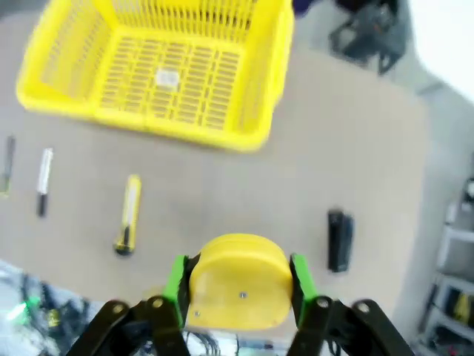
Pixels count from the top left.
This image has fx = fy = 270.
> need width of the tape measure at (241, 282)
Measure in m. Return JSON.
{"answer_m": 0.049}
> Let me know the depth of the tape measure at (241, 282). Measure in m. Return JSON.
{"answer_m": 0.122}
